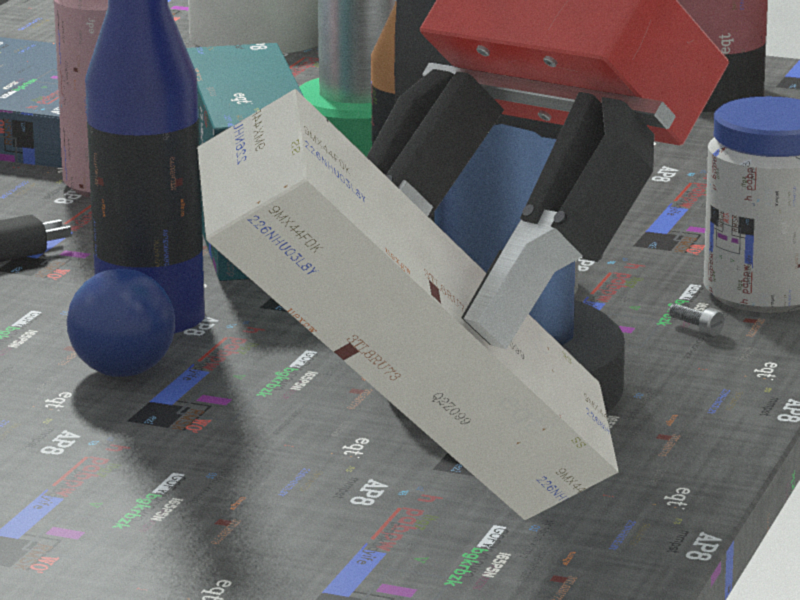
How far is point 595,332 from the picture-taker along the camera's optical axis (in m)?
1.494

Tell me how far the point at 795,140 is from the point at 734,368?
0.132 m

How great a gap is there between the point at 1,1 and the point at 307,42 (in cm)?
93.4

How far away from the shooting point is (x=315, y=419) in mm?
1480

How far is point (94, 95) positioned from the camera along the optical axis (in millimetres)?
1547

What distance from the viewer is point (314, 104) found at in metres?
1.854

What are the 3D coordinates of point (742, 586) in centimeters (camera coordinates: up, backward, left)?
(-32.5, -330.6, -38.8)

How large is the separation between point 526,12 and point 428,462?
1.443ft

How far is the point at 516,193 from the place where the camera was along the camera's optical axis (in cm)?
143.3

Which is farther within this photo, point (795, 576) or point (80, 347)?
point (795, 576)

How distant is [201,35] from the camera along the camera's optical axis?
6.867 ft

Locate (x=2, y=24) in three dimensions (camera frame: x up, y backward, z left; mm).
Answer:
(204, -2155, 294)

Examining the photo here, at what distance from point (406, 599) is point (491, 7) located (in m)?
0.347

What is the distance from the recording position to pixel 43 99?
1871mm

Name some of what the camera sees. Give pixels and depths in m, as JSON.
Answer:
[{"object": "box", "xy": [400, 304], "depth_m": 0.984}]

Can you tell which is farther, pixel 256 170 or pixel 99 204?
pixel 99 204

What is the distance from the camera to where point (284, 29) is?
2.074 meters
